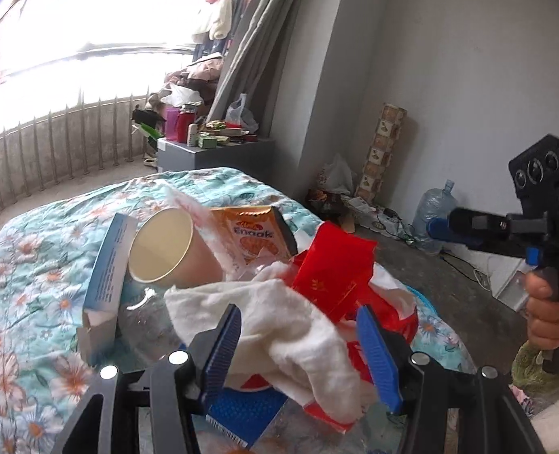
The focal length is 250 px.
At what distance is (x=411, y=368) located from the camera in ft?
0.207

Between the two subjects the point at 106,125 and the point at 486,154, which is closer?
the point at 486,154

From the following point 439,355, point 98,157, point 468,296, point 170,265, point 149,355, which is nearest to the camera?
point 149,355

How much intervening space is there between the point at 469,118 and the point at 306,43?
112.5cm

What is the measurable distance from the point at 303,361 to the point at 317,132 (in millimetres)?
1479

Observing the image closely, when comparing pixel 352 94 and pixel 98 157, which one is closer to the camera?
pixel 352 94

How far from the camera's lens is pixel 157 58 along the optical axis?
1.588 m

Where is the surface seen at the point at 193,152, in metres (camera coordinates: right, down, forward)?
(-0.366, -0.321, 0.981)

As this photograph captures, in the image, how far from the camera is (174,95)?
1268mm

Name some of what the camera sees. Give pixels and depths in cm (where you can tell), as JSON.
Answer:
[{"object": "orange snack packet", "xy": [250, 233], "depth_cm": 23.6}, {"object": "white crumpled tissue", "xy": [295, 326], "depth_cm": 13.5}, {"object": "paper cup", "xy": [166, 249], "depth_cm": 20.1}, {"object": "floral quilt", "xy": [24, 342]}]

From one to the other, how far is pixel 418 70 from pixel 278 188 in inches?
51.44

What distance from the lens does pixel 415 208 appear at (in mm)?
1594

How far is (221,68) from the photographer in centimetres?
137.6

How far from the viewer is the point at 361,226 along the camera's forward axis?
1.520m

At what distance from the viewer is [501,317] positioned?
3.216 ft

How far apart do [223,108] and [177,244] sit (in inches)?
52.56

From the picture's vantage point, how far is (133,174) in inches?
67.40

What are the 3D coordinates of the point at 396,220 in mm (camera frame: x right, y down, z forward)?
(743, -55, 1473)
